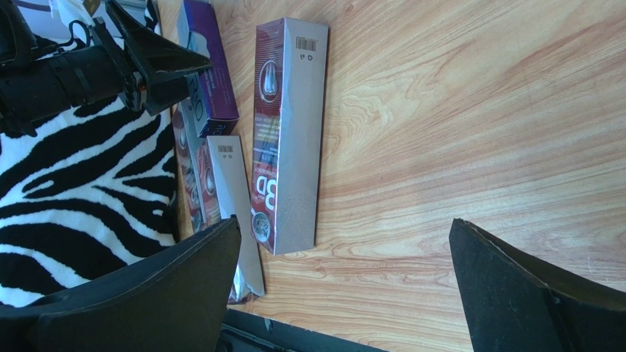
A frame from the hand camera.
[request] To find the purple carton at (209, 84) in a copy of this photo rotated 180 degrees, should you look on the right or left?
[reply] right
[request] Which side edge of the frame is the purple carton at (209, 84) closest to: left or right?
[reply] left
